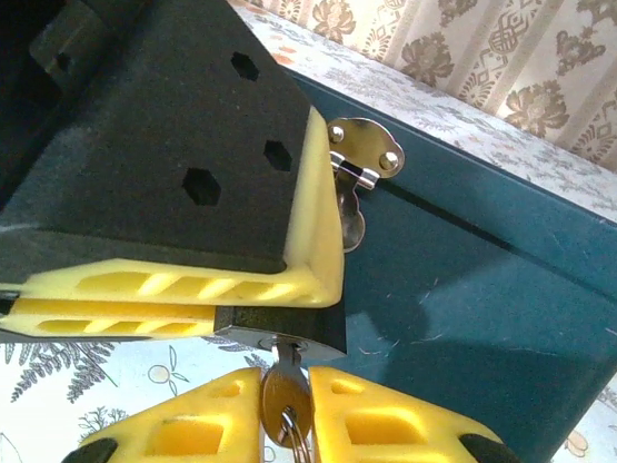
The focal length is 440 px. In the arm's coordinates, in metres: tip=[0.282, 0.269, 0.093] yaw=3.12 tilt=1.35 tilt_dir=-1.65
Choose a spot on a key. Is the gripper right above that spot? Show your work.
Key: at (287, 404)
Where the gripper would land: (285, 390)
Error right in the picture ≈ -0.002 m
Error up in the picture ≈ -0.008 m
Picture right, in the arm's axes = (cos(yaw), sin(yaw)) = (cos(3.12), sin(3.12)) = (-1.000, 0.022)
Picture up, in the arm's axes = (-sin(yaw), cos(yaw)) = (-0.022, -1.000)
Move = error right * picture right + error up * picture up = -0.002 * (-1.000, 0.022) + (-0.008) * (-0.022, -1.000) = (0.002, 0.008) m
Goal = tip + move = (0.282, 0.269) + (0.002, 0.008) = (0.284, 0.277) m
Length of the move = sqrt(0.002^2 + 0.008^2) = 0.008 m
Lined up (within 0.02 m)? 0.008 < 0.02, so yes
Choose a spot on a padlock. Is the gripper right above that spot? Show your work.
Padlock: at (282, 328)
Where the gripper would land: (285, 390)
Error right in the picture ≈ -0.004 m
Error up in the picture ≈ 0.005 m
Picture right, in the arm's axes = (cos(yaw), sin(yaw)) = (cos(3.12), sin(3.12)) = (-1.000, 0.022)
Picture up, in the arm's axes = (-sin(yaw), cos(yaw)) = (-0.022, -1.000)
Move = error right * picture right + error up * picture up = -0.004 * (-1.000, 0.022) + 0.005 * (-0.022, -1.000) = (0.004, -0.005) m
Goal = tip + move = (0.282, 0.269) + (0.004, -0.005) = (0.286, 0.264) m
Length of the move = sqrt(0.004^2 + (-0.005)^2) = 0.006 m
Lined up (within 0.02 m)? 0.006 < 0.02, so yes
